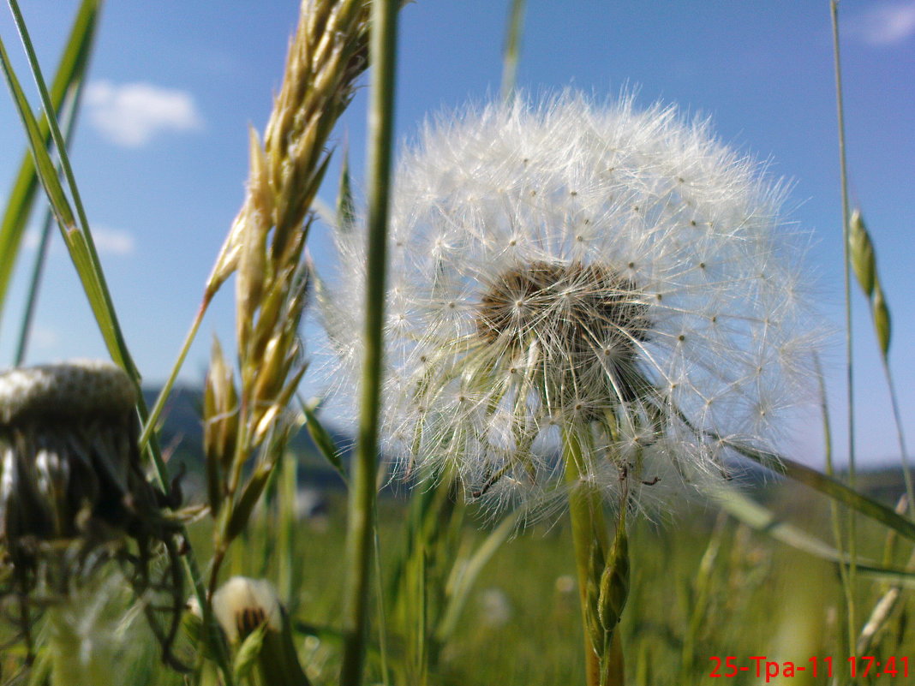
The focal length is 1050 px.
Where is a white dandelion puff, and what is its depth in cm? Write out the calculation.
Pixel: (581, 301)
Edges: (321, 297), (804, 301)
Size in the image = √((804 - 321)² + (301 - 297)²) = 483 px
True size ≈ 5.1 cm
Distance = focal length × true size / size in the image = 1050 × 5.1 / 483 = 11.1 cm
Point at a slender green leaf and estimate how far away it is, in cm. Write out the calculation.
Pixel: (473, 575)
Edges: (436, 636), (515, 511)
Size in the image = √((515 - 436)² + (636 - 511)²) = 148 px
True size ≈ 1.8 cm
Distance = focal length × true size / size in the image = 1050 × 1.8 / 148 = 12.8 cm
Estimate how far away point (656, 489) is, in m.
0.106
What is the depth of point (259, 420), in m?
0.072
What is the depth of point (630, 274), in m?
0.111
